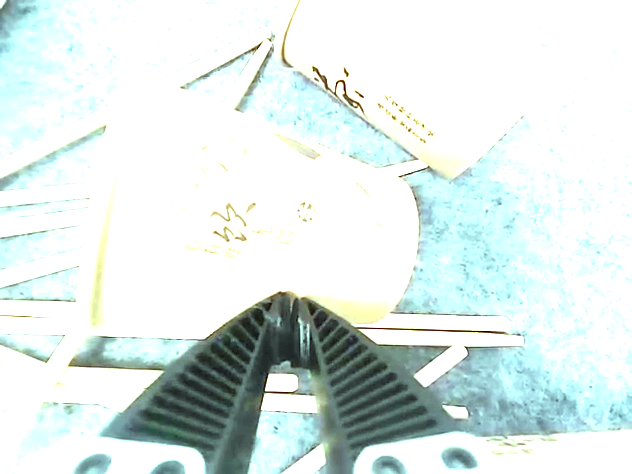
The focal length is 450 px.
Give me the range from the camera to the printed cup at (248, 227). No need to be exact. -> 4 in
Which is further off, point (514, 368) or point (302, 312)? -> Point (514, 368)
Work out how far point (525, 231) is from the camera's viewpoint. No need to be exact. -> 8 in
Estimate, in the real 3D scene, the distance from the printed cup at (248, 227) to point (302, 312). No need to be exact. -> 1 in
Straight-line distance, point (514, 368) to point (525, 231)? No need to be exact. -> 2 in
